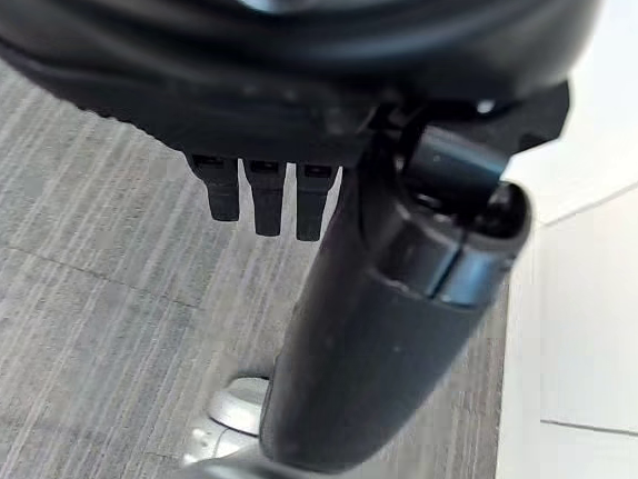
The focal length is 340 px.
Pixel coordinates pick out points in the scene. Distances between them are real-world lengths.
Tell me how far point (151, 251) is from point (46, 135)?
303 millimetres

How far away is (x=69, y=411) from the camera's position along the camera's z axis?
52.9 centimetres

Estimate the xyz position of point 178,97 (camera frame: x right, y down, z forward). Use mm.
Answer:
(-22, -22, 54)

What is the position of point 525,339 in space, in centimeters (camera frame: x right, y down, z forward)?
(45.9, 22.3, 74.4)

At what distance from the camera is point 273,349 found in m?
0.641

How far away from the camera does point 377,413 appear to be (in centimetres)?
6.7

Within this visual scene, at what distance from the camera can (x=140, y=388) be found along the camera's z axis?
565 mm

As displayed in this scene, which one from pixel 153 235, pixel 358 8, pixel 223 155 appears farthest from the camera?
pixel 153 235

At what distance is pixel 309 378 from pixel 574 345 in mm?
753

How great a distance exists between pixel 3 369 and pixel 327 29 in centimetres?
72.3

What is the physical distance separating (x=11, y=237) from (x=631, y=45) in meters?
0.975

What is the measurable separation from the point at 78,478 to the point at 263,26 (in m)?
0.698

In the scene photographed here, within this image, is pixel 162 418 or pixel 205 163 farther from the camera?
pixel 162 418

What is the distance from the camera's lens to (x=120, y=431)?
53.9 centimetres

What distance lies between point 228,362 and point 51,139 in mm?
541

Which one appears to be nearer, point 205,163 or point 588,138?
point 205,163

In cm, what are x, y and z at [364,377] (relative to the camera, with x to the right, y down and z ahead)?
(0.8, 2.6, 6.3)

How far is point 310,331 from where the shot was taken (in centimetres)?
6.9

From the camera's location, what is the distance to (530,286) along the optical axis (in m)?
0.782

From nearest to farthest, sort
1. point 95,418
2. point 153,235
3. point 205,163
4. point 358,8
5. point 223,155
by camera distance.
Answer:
point 358,8 < point 223,155 < point 205,163 < point 95,418 < point 153,235

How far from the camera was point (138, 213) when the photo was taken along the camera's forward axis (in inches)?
25.73

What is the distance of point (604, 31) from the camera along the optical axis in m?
0.423

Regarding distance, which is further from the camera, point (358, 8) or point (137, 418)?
point (137, 418)
